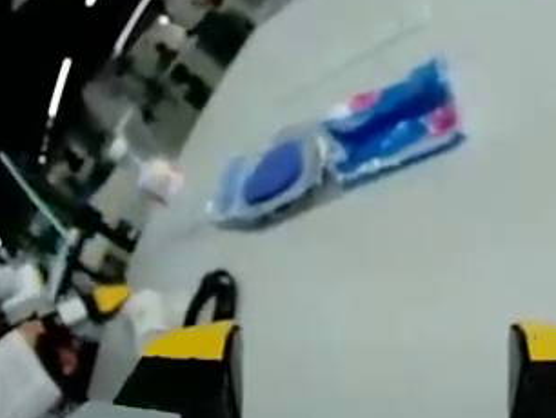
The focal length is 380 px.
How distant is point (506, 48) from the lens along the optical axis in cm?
25.7

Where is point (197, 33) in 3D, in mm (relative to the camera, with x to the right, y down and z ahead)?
(-899, -1741, 3607)

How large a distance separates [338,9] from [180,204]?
47.6 centimetres

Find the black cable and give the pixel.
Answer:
(211, 297)

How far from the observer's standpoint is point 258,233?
16.59 inches

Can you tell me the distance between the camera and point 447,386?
0.176 meters

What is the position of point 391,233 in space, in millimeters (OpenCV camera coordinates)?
(81, 19, 268)

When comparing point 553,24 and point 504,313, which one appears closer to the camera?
point 504,313

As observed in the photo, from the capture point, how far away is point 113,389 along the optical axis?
1.865ft

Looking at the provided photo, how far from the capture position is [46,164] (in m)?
4.784

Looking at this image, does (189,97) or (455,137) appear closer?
(455,137)

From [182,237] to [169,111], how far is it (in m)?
4.525

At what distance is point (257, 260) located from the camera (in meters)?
0.396

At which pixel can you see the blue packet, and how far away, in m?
(337,144), 0.345 m

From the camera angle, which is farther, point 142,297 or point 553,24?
point 142,297

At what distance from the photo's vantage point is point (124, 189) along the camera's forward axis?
2.281 meters

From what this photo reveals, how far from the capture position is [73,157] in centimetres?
492.2

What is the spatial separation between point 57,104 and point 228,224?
210.60 inches

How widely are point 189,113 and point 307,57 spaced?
4.424 meters
